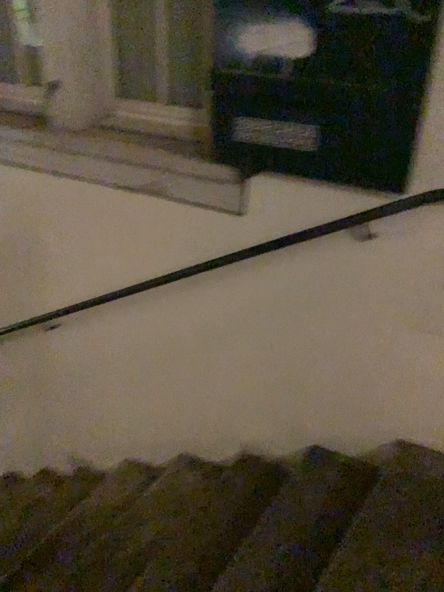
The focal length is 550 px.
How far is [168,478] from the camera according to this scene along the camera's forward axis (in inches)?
93.6

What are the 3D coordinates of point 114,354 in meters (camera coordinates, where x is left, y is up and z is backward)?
(0.47, -0.26, -2.39)

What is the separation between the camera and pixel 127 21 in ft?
6.57

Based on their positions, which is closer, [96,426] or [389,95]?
[389,95]

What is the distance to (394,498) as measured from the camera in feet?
5.48

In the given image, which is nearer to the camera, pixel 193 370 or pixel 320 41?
pixel 320 41

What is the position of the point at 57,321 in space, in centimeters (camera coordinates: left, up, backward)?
(74, -12, -246)

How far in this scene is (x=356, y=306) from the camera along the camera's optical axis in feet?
5.73

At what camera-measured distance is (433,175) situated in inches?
58.3

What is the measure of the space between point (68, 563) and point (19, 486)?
968mm

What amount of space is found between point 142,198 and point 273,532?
1228 mm

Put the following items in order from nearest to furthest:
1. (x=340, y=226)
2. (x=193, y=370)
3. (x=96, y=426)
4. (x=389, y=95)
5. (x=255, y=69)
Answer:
(x=389, y=95) < (x=255, y=69) < (x=340, y=226) < (x=193, y=370) < (x=96, y=426)

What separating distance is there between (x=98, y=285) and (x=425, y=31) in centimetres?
149

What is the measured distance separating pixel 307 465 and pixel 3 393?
5.64 ft

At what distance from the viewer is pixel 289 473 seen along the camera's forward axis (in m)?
2.04

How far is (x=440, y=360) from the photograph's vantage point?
1679mm

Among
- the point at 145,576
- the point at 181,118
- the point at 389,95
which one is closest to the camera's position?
the point at 389,95

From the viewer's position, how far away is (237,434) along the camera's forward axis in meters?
2.24

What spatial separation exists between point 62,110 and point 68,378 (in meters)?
1.23

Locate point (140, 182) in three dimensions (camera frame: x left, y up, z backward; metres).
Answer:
(0.29, 0.40, -1.94)

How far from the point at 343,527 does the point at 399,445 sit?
0.34 metres

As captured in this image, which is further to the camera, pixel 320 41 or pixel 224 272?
pixel 224 272

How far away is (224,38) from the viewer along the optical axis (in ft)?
5.04
